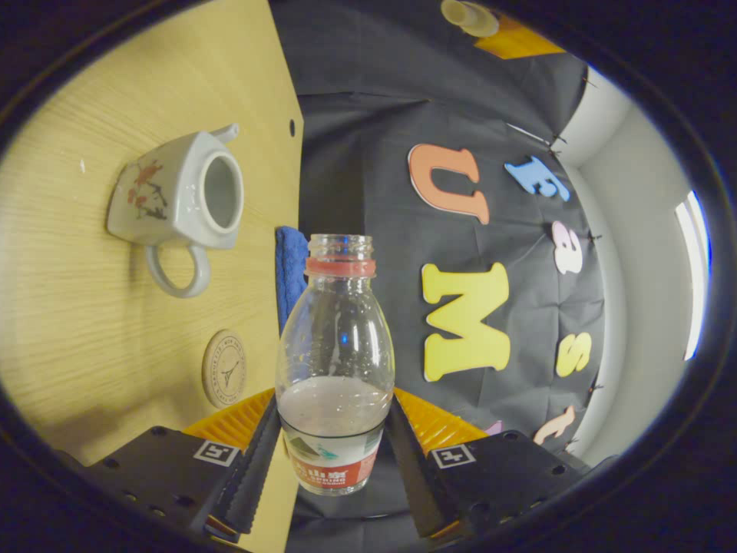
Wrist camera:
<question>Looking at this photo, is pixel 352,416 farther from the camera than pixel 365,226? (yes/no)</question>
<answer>No</answer>
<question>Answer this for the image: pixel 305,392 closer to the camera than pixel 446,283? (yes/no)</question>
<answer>Yes</answer>
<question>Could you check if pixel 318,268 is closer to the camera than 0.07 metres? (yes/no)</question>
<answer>No</answer>
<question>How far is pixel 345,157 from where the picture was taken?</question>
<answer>0.741 metres</answer>
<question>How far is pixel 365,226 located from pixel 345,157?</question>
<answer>0.301 metres</answer>
